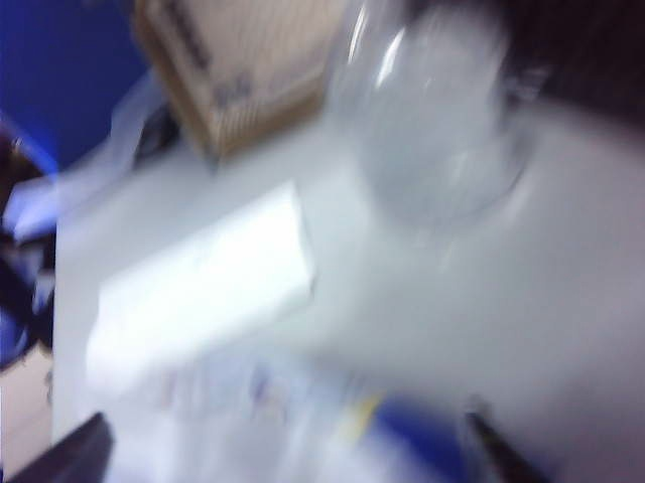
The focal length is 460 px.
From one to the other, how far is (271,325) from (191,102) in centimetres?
22.5

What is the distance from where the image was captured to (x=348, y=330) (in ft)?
0.736

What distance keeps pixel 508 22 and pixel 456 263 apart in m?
0.149

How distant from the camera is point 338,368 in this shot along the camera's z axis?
212 mm

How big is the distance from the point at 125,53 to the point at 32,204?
7.93 inches

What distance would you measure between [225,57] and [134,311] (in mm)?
205

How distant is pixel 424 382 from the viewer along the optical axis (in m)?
0.190

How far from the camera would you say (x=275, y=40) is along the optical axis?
35.1cm

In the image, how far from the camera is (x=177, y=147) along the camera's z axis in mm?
474

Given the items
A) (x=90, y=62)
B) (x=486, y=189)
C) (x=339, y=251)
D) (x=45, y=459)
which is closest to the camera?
(x=45, y=459)

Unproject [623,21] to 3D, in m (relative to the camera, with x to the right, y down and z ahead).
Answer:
(0.139, -0.103, 0.215)

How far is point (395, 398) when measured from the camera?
0.191m

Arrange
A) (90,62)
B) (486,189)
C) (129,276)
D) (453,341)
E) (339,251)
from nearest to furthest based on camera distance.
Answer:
(453,341) → (486,189) → (339,251) → (129,276) → (90,62)

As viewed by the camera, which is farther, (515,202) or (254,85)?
(254,85)

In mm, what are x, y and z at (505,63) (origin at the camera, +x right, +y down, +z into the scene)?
(103, -103, 268)

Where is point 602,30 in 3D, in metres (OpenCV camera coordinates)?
(0.131, -0.100, 0.219)

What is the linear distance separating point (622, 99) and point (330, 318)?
6.86 inches

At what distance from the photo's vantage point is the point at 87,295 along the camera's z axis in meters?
0.355

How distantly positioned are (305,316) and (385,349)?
5.2cm

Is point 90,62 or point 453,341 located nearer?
point 453,341

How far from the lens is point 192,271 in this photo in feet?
1.027

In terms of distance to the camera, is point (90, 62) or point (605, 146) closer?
point (605, 146)

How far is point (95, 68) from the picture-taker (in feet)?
1.726
